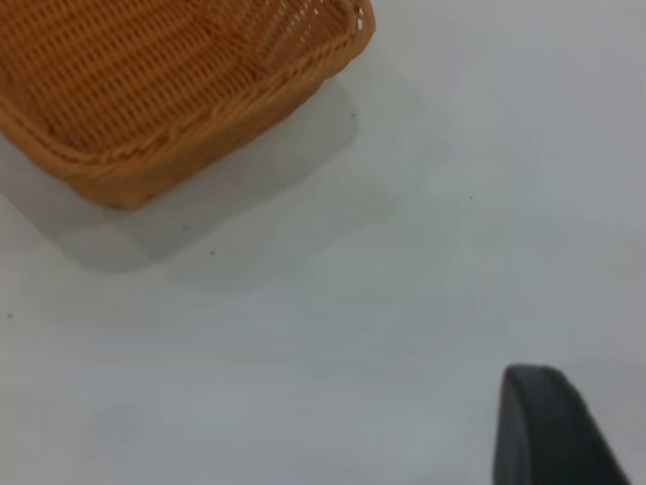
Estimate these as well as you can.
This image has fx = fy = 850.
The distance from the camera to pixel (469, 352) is 466 millimetres.
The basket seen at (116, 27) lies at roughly 528 millimetres from the camera.
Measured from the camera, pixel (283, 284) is 469 millimetres away.
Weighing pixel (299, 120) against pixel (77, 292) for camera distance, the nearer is pixel (77, 292).
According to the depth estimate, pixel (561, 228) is 513 millimetres from the camera.
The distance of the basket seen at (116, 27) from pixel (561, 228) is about 299 millimetres.
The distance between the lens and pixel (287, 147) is 513 millimetres.
